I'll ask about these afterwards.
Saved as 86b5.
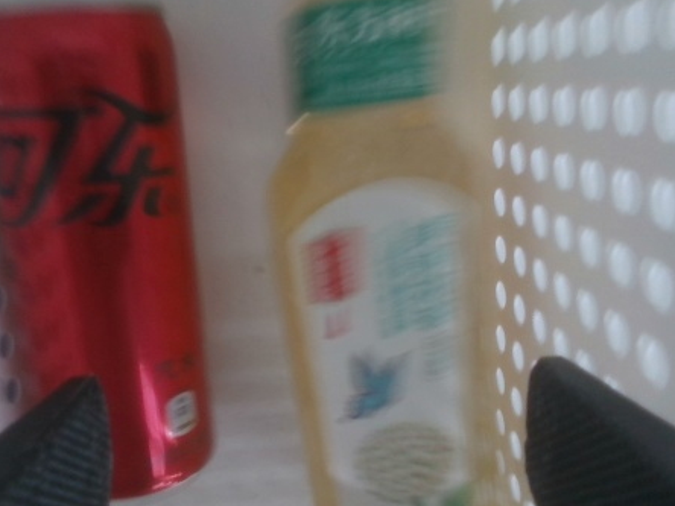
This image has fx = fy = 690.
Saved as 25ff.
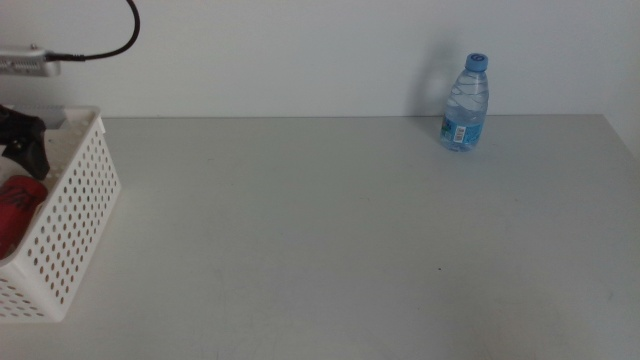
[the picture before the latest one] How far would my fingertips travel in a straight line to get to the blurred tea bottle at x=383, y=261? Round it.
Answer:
8 cm.
